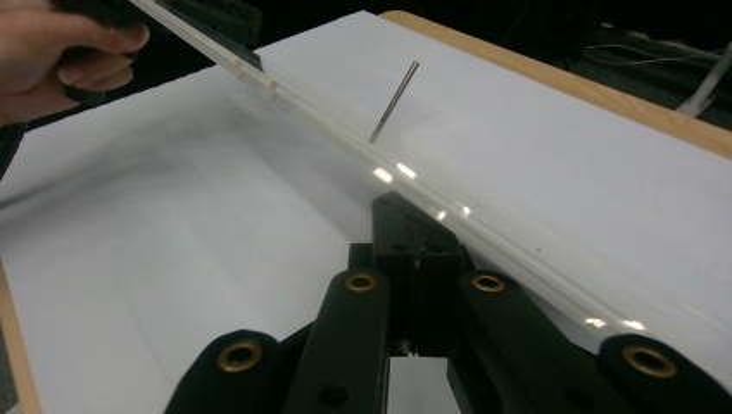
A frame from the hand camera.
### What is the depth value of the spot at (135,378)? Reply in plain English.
The spot at (135,378) appears at a camera distance of 0.216 metres.

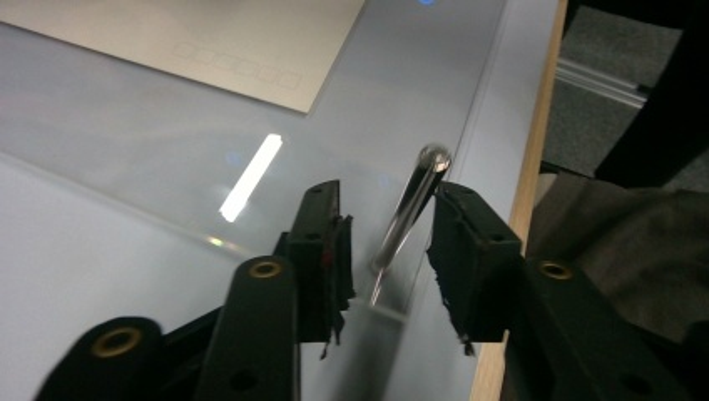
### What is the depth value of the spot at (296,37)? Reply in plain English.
The spot at (296,37) appears at a camera distance of 0.184 metres.

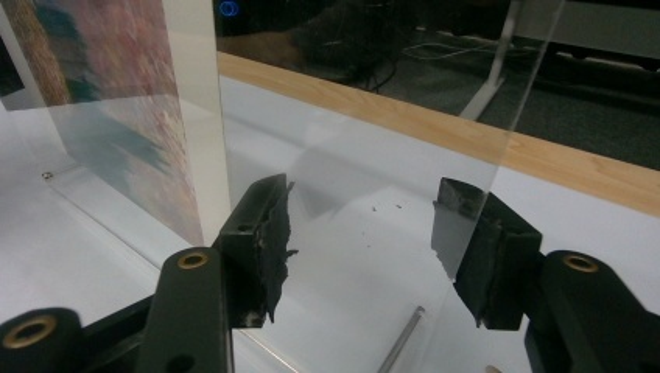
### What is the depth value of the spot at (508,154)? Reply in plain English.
The spot at (508,154) appears at a camera distance of 0.329 metres.

